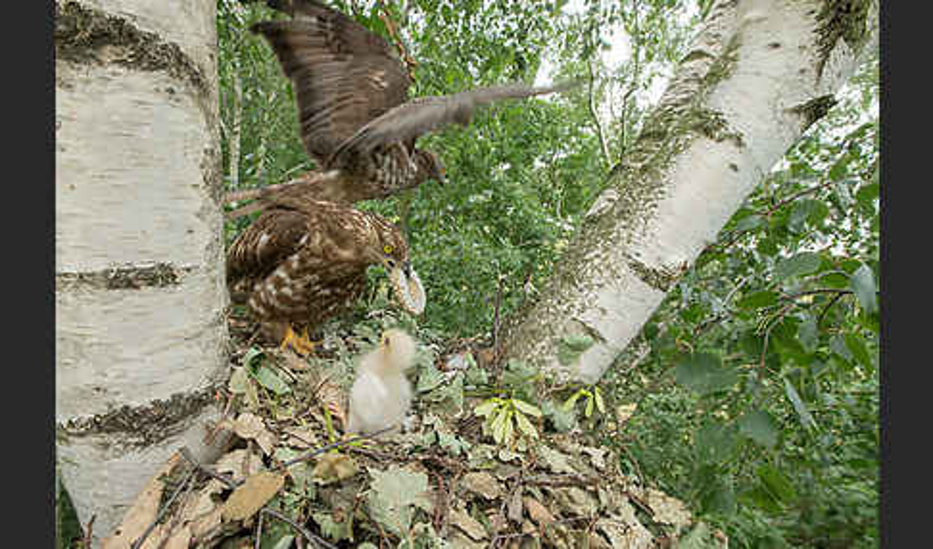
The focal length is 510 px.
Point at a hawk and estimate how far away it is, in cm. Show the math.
Location: (313, 265)
Endpoints: (227, 279), (407, 252)
Size in the image = sqrt((407 - 227)^2 + (279 - 252)^2) = 182 px
Real size: about 31.0 cm
Distance = focal length * real size / size in the image = 510 * 31.0 / 182 = 86.9 cm
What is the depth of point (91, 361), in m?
0.443
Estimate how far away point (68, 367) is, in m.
0.445
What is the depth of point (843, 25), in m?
0.597
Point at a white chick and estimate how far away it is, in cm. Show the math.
Location: (382, 384)
Endpoints: (363, 432), (400, 331)
Size in the image = sqrt((400 - 363)^2 + (432 - 331)^2) = 108 px
Real size: about 13.5 cm
Distance = focal length * real size / size in the image = 510 * 13.5 / 108 = 63.8 cm
